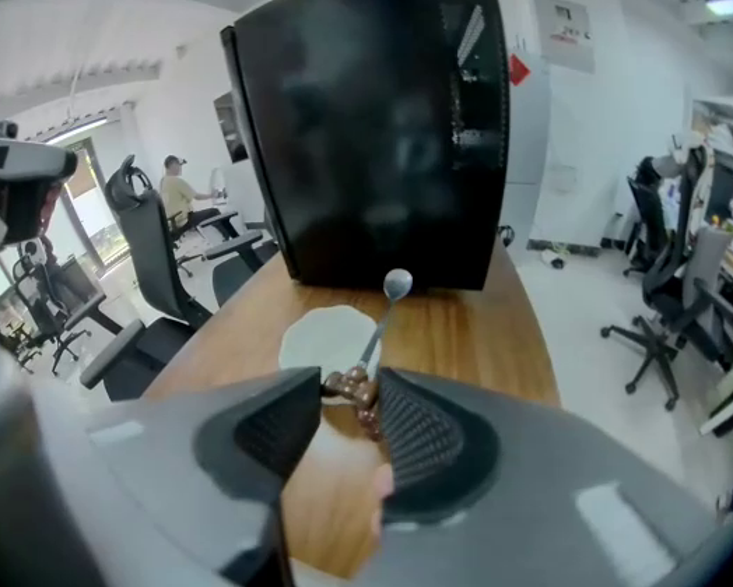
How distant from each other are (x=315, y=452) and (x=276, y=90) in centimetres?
45.2

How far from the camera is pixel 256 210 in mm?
2473

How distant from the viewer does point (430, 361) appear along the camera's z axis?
0.28 m

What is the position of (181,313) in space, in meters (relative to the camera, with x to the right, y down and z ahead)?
(-0.679, 0.092, 0.614)

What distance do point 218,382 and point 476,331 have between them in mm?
398

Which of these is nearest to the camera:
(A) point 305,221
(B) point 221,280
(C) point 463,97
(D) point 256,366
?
(C) point 463,97

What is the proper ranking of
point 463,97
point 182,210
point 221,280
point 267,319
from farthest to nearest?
1. point 182,210
2. point 221,280
3. point 267,319
4. point 463,97

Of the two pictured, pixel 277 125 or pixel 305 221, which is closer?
pixel 277 125

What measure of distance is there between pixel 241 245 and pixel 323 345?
648 millimetres

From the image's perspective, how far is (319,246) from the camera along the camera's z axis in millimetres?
354

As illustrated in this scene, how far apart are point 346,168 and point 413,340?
263 millimetres

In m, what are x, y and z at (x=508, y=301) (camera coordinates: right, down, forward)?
(0.251, 0.018, 0.339)

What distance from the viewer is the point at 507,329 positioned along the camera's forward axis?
29.9cm

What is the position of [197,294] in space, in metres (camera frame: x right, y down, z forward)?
(-1.783, 0.046, 1.847)

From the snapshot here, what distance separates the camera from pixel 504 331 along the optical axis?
296 millimetres

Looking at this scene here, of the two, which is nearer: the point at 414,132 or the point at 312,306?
the point at 414,132

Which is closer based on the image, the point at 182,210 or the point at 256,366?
the point at 256,366

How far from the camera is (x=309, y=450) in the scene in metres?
0.21

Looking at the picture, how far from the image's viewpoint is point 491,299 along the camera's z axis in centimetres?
34.9

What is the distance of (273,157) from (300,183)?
2.33 inches

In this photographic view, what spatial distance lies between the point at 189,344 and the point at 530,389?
550 mm

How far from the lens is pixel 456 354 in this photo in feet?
0.93

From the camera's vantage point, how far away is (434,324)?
0.33 metres
